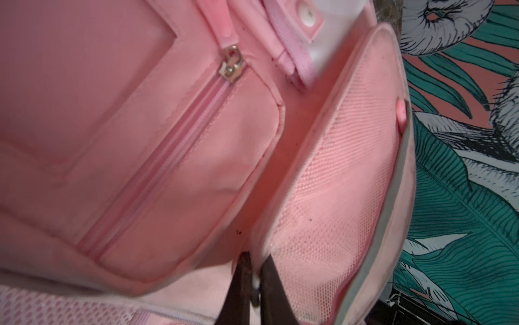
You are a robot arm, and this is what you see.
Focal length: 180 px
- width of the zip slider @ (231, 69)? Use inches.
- 0.4 inches.
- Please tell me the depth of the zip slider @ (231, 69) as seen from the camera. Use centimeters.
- 8.9 centimeters.
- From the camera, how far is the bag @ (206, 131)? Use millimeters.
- 88 millimeters.
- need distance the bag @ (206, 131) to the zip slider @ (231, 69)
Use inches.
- 1.2 inches.
